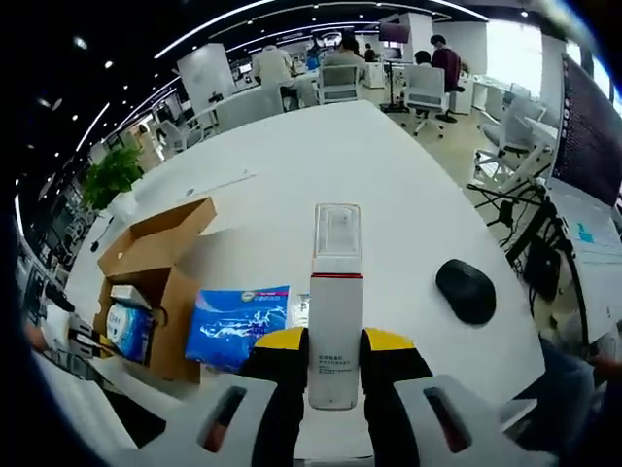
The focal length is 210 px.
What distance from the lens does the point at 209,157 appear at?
72.1cm

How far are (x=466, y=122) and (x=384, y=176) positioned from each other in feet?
12.523

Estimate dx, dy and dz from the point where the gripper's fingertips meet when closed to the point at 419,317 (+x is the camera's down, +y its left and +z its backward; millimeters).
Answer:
(45, -106, -99)

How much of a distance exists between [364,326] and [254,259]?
0.680 feet

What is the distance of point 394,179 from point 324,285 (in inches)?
14.49

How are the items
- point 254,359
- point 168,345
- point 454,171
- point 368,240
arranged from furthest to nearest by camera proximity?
point 454,171, point 368,240, point 168,345, point 254,359

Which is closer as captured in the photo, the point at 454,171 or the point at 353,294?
the point at 353,294

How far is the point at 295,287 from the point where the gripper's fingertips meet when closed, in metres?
0.166

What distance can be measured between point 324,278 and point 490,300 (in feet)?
0.786

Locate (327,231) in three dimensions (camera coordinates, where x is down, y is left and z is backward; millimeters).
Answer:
(-4, -1, -102)

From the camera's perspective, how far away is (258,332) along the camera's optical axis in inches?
7.16

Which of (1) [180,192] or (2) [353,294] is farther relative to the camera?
(1) [180,192]

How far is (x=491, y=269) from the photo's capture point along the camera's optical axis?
239 millimetres

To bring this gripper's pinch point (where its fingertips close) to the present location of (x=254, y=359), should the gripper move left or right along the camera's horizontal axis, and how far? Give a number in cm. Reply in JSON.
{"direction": "left", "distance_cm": 4.1}

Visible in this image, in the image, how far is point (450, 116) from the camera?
2797 mm

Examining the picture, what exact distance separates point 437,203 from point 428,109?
2393 mm

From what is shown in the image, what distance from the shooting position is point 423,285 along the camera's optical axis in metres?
0.252

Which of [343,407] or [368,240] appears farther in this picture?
[368,240]

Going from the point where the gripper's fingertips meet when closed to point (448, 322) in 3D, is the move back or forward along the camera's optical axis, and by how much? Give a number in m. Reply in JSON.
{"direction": "forward", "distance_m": 0.085}

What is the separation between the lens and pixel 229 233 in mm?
383

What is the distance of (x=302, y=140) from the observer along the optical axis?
23.80 inches

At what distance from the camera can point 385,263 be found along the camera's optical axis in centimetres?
28.5

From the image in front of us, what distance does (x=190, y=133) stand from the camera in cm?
214.9

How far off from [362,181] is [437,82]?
2.515 metres

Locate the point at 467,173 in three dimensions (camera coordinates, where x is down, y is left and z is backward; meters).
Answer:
(-0.673, -1.480, -1.693)

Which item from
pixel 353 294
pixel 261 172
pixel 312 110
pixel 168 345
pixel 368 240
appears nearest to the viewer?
pixel 353 294

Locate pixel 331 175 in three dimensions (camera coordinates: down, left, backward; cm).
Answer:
(-13.9, -1.3, -44.3)
